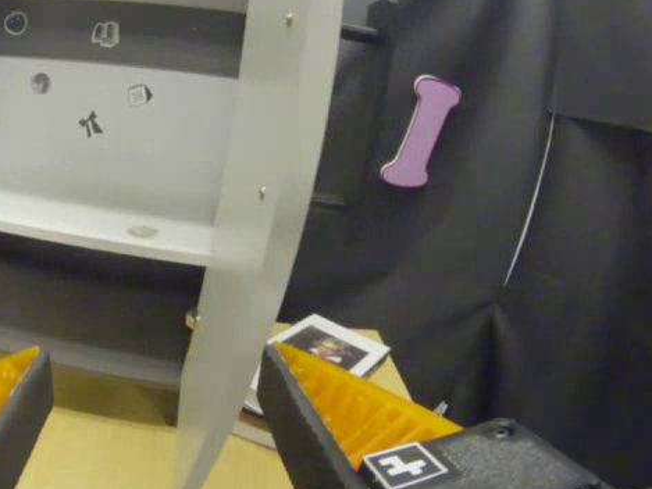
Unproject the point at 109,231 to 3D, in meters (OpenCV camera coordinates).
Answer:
(-0.252, -0.014, 0.479)

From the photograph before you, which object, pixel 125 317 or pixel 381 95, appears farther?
pixel 381 95

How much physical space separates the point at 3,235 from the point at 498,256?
1.187 m

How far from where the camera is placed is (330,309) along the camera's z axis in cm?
116.5

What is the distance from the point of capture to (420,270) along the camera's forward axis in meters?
1.157

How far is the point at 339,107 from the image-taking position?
0.926 m

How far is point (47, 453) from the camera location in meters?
0.454

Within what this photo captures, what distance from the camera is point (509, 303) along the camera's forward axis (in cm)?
115.8

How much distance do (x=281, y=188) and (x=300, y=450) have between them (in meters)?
0.119

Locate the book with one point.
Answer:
(326, 349)

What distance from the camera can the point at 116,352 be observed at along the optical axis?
0.603m

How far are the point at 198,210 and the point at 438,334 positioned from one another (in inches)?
35.17

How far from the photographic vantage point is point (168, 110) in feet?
1.984

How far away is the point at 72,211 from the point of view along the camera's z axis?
0.498 metres

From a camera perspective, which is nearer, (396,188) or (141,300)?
(141,300)

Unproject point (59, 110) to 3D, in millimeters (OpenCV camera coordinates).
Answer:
(-398, -233, 562)

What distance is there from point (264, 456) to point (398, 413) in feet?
1.919

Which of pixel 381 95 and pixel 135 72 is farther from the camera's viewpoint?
pixel 381 95
